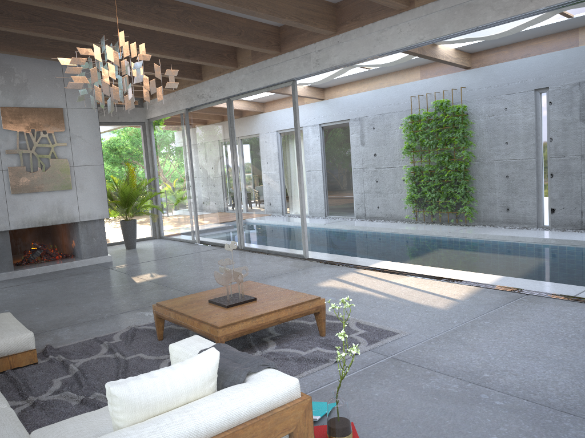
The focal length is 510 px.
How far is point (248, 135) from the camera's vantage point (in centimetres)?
869

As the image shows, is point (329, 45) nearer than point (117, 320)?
No

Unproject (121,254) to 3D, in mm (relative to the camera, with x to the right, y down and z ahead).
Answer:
(-3278, 684, 9705)

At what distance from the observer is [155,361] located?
3.98m

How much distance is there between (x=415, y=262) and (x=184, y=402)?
572 cm

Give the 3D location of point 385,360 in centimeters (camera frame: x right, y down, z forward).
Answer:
(68, 104, 370)

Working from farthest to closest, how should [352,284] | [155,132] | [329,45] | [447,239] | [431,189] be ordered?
[155,132] → [431,189] → [447,239] → [329,45] → [352,284]

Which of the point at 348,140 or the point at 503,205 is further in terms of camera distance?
the point at 348,140

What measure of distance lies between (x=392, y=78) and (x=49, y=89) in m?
7.05

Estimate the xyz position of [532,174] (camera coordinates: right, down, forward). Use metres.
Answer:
(4.33, -0.80, 9.16)

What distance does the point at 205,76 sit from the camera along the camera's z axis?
30.3 ft

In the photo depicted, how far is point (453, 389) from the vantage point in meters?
3.16

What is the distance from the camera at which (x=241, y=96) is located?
8.71 meters

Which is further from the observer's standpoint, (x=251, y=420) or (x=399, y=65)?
(x=399, y=65)

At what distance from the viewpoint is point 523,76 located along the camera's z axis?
907 cm

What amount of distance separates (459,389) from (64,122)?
7581 mm

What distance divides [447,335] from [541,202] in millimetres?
6087

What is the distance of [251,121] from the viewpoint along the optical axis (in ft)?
28.2

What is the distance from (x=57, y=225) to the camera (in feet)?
32.0

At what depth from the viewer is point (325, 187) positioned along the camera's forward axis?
44.3 ft

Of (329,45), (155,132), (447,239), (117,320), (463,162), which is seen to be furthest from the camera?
(155,132)

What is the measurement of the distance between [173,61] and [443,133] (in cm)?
540

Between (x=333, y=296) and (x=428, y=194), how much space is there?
566 centimetres
